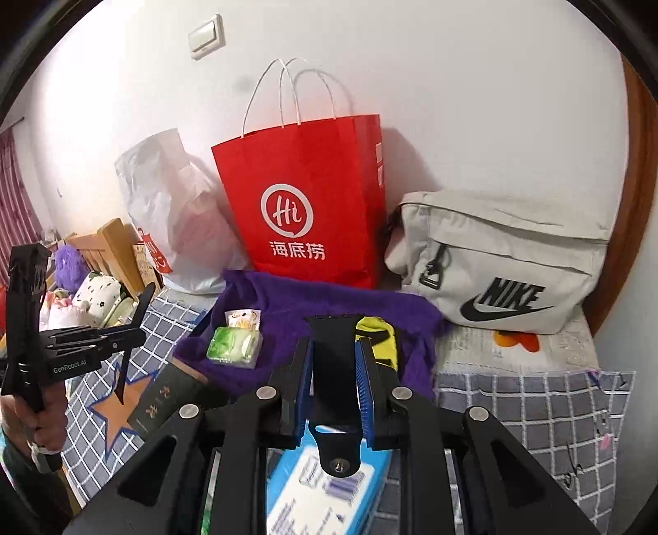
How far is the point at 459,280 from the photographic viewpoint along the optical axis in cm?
29.9

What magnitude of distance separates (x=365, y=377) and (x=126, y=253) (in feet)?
3.507

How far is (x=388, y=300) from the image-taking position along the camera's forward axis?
1.157ft

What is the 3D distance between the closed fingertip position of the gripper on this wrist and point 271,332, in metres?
0.268

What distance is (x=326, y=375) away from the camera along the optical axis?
0.356 ft

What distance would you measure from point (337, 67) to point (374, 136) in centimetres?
14.5

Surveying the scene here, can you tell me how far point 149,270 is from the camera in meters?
0.764

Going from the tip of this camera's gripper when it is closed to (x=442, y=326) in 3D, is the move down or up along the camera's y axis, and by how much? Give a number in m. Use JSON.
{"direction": "down", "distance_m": 0.027}

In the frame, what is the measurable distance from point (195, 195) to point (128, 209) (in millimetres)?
146

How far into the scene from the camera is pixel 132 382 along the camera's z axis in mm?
311

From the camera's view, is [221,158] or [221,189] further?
[221,189]

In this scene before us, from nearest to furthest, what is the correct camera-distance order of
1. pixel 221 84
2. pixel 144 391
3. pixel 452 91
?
1. pixel 144 391
2. pixel 452 91
3. pixel 221 84

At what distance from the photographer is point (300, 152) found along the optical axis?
285mm

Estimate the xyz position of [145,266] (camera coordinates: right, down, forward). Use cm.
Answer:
(-71.3, -5.2, 76.4)

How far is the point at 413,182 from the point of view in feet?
1.243

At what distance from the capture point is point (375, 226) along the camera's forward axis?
0.357 meters

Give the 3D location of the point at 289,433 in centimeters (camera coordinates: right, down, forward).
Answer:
(-1.2, 4.2, 6.0)

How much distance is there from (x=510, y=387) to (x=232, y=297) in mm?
454

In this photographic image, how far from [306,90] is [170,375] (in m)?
0.467

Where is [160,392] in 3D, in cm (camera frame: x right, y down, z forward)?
(-21.6, 13.9, 23.6)

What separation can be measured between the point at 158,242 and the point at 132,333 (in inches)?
9.39

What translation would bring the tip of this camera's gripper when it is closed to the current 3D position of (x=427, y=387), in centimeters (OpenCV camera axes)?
(10.0, 8.1, 11.7)

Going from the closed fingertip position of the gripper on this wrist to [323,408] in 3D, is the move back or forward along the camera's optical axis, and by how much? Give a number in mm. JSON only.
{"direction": "back", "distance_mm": 28}

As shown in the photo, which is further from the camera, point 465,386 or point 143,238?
point 143,238

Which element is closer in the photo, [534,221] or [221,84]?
[534,221]

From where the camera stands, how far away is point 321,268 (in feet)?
1.282

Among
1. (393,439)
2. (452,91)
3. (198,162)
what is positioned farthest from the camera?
(198,162)
